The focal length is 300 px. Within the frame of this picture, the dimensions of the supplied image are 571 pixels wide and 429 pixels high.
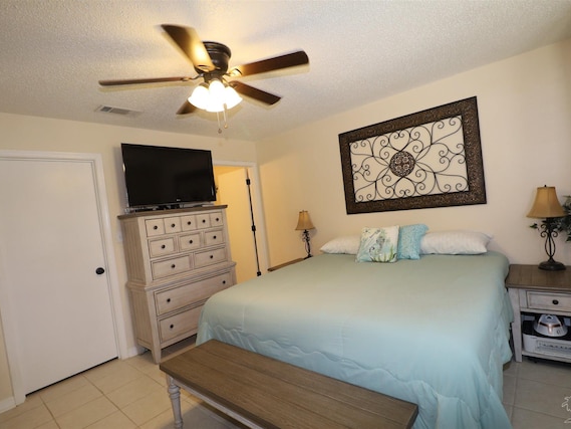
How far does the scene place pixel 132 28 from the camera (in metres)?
1.67

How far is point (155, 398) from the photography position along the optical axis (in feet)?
7.77

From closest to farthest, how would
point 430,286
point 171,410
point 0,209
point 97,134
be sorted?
point 430,286, point 171,410, point 0,209, point 97,134

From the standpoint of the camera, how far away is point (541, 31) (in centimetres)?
208

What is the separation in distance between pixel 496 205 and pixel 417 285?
1.42 meters

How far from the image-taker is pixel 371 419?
119 cm

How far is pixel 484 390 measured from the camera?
1.17m

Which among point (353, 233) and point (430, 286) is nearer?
point (430, 286)

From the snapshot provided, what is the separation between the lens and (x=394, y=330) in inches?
54.5

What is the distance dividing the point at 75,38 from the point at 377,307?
226 centimetres

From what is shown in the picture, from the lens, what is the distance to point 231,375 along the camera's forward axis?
5.53 ft

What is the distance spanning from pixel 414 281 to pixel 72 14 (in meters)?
2.46

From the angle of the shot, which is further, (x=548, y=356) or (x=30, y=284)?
(x=30, y=284)

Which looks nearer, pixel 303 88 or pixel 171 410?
pixel 171 410

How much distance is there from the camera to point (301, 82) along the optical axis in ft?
8.55

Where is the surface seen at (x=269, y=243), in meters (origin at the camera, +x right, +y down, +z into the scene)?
(-0.24, 0.46, 4.65)

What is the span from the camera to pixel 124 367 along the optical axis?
2.97 m

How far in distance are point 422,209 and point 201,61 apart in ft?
8.29

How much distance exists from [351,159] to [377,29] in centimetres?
175

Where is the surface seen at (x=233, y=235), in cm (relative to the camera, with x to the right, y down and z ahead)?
(-88, 36, 509)

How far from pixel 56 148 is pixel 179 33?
90.2 inches

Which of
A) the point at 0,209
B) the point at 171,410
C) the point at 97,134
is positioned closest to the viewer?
the point at 171,410

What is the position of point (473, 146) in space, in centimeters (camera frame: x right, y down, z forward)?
(175, -64, 269)
